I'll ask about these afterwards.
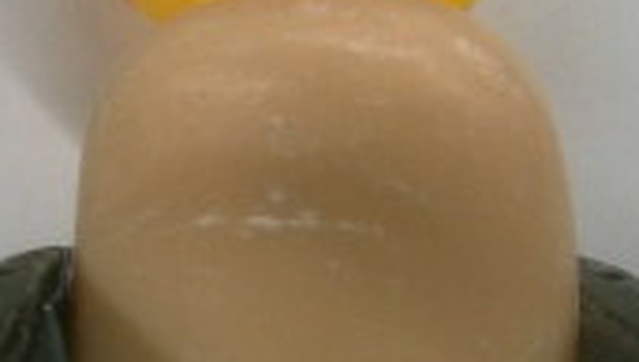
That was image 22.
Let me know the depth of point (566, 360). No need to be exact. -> about 88 mm
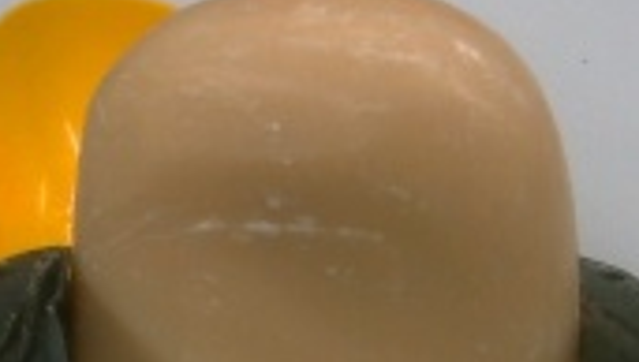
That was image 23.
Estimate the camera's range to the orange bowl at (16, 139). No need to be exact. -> about 189 mm
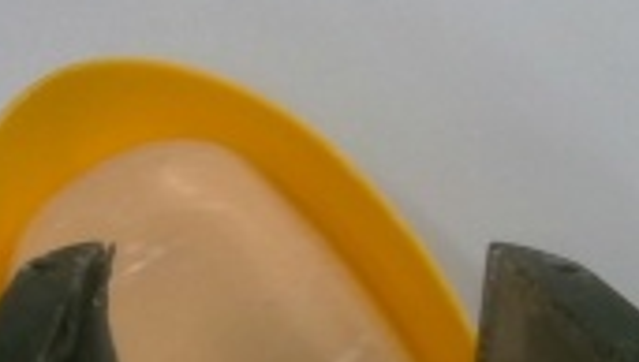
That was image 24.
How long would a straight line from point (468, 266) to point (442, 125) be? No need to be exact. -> about 40 mm
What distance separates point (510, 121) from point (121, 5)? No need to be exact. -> about 110 mm
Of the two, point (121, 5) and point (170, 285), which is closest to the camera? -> point (170, 285)
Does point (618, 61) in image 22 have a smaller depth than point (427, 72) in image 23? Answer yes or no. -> no
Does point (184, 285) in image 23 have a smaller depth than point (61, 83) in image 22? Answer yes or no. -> yes
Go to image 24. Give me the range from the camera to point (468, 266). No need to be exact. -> about 197 mm
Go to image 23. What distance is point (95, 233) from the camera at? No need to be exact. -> about 84 mm
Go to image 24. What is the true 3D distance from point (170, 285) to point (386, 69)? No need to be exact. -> about 91 mm
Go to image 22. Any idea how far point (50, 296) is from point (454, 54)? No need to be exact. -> about 49 mm
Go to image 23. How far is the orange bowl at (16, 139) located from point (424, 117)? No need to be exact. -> about 137 mm
